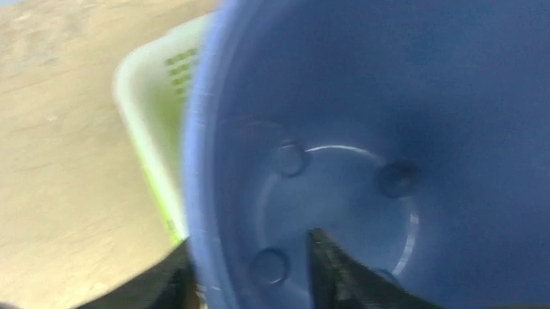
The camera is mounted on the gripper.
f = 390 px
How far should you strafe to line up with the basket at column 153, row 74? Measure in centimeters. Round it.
Left: 9 cm
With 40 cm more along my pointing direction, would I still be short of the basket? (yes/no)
No
